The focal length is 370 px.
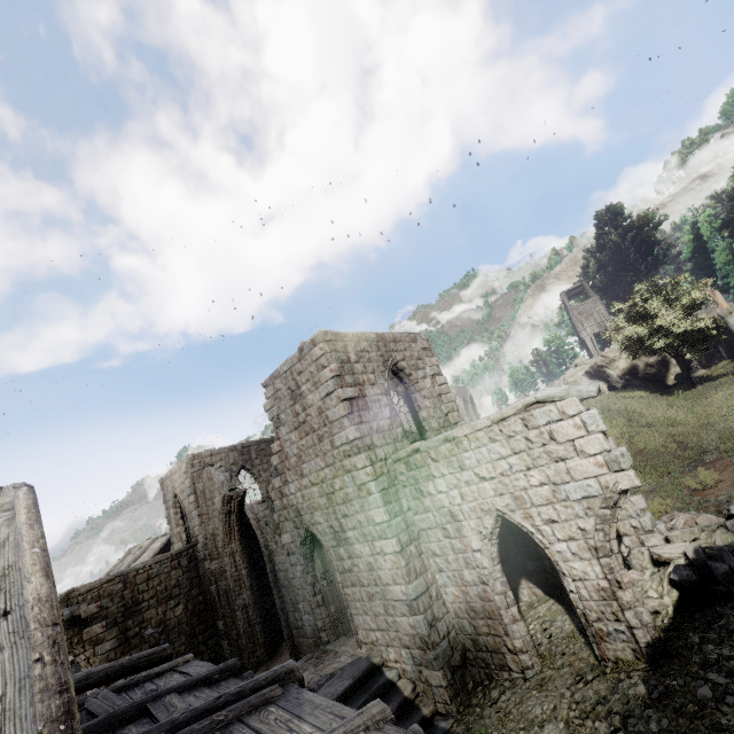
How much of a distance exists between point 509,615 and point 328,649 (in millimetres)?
6800

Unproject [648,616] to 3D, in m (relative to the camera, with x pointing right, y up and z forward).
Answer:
(5.65, -5.00, 7.36)

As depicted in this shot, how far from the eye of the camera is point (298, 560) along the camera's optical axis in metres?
13.7

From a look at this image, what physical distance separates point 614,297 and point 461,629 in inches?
2140

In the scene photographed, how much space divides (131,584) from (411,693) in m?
14.6

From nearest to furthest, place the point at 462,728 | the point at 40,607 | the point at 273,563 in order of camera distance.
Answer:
the point at 40,607 < the point at 462,728 < the point at 273,563

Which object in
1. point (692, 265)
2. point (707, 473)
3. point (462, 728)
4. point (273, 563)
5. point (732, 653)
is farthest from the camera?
point (692, 265)

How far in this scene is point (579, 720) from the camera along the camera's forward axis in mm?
6965

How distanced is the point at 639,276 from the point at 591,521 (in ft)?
147

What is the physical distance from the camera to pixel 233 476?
1839cm

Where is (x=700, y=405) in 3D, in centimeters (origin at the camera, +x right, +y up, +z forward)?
(1752, -202, 1930)

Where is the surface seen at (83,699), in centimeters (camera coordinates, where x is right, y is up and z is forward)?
(-528, -618, 683)

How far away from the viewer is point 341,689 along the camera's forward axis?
32.1 feet

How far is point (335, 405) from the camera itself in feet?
38.5

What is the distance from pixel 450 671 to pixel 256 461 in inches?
622

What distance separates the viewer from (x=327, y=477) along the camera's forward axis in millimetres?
12219

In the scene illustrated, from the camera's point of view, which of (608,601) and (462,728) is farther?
(462,728)

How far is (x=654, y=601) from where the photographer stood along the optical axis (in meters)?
8.25

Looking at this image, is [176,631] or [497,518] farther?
[176,631]

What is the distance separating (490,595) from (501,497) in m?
2.73

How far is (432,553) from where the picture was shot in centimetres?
1078

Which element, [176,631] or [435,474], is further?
[176,631]

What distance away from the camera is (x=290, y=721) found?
13.6ft
